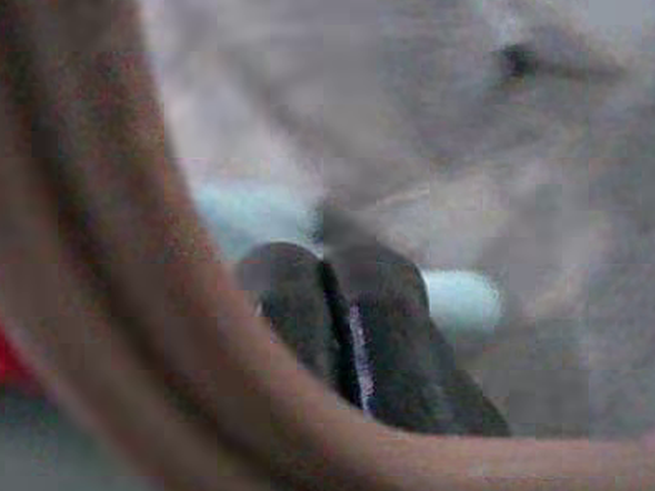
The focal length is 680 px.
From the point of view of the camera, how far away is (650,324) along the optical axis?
0.653m

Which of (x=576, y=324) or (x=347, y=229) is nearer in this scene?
(x=576, y=324)

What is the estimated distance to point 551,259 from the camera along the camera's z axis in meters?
0.705

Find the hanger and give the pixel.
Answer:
[72,271]

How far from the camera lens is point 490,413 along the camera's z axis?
72 millimetres

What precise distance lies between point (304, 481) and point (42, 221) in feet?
0.143

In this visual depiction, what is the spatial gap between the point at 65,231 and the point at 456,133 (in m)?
0.730

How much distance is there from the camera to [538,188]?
72.1 centimetres

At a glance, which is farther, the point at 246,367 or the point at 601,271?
the point at 601,271

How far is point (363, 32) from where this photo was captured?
85.2cm

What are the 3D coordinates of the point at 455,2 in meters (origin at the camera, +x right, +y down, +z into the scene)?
(0.149, -0.286, 0.801)

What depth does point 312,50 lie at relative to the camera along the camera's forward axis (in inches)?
34.93

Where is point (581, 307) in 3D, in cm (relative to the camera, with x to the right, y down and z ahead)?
(24.9, 6.1, 68.5)

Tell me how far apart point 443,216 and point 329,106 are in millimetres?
215

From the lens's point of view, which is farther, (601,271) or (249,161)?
(249,161)

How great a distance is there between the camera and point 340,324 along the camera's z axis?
3.05 inches

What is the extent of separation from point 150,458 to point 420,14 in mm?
820

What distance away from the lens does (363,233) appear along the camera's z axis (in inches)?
32.12
